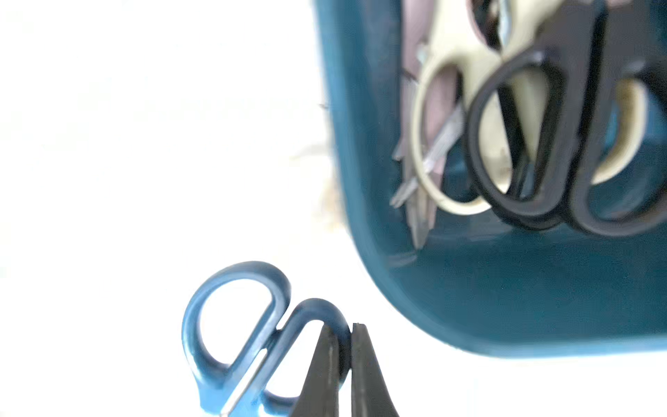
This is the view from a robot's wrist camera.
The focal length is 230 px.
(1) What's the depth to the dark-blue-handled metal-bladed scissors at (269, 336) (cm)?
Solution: 9.0 cm
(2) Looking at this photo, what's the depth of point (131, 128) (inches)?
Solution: 5.4 in
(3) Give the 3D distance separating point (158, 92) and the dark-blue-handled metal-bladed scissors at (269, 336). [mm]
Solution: 139 mm
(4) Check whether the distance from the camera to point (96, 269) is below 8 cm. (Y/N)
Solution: N
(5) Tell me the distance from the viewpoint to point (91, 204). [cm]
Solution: 14.6 cm
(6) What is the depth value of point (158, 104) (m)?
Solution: 0.135 m
